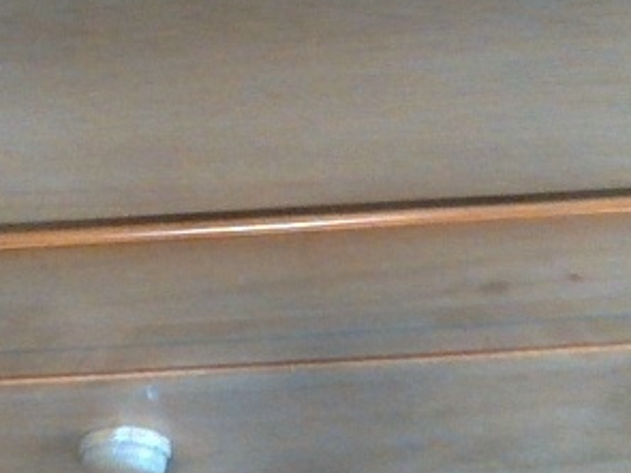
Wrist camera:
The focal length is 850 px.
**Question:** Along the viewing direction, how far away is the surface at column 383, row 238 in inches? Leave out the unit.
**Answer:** 4.6

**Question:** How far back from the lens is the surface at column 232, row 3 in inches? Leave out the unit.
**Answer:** 3.2

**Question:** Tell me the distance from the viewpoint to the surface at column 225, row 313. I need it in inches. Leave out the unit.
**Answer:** 5.0

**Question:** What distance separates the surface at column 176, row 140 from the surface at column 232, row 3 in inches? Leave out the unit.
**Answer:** 0.8

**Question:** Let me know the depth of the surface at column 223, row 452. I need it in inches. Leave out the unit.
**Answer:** 6.8

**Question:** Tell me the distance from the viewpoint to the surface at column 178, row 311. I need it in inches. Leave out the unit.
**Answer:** 5.0

